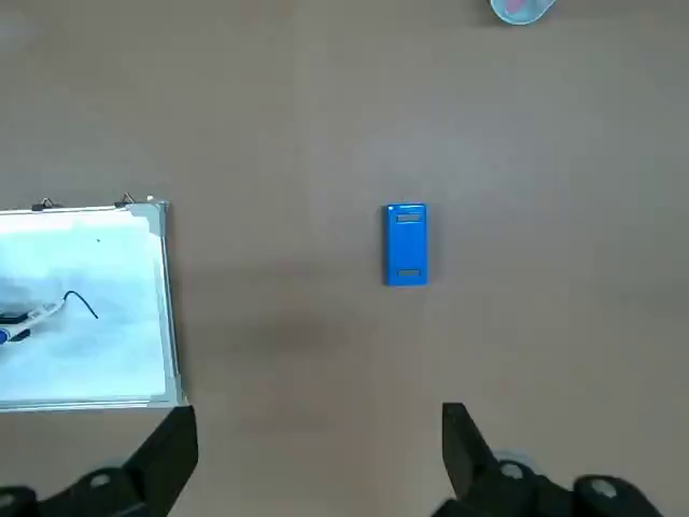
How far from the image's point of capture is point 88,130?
0.57m

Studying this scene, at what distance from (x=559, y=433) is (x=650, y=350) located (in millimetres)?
175

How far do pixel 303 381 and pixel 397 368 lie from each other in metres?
0.14

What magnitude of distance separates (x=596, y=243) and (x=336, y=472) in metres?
0.50

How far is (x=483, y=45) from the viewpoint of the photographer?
54.7cm

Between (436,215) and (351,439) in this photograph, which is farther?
(351,439)

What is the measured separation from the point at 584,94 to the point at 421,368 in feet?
1.42

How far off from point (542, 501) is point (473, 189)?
0.52 m

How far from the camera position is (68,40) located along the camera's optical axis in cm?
56.1

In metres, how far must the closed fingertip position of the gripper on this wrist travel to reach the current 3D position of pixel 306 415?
0.49

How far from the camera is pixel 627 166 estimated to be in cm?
55.9

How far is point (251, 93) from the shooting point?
22.15 inches

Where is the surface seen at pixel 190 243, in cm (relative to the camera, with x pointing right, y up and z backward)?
(-22.1, 2.3, -59.0)

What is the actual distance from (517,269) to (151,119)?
54.8cm

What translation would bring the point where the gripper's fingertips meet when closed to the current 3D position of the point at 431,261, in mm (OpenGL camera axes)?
(127, 54, -427)

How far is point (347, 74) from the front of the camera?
0.56m

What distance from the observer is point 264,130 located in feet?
1.86

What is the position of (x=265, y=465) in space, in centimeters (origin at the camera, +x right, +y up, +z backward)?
(-12.2, -31.1, -62.7)

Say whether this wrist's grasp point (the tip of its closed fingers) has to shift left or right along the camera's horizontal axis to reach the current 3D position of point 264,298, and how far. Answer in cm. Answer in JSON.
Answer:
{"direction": "left", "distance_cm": 10.8}

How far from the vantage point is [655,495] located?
2.011 ft

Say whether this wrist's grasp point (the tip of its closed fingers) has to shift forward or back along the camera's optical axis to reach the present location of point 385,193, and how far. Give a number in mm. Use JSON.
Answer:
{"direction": "forward", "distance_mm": 418}

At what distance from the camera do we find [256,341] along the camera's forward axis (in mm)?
604

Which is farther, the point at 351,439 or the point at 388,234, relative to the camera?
the point at 351,439

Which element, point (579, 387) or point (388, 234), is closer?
point (388, 234)

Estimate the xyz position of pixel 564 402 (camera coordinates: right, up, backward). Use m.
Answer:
(0.317, -0.206, -0.601)
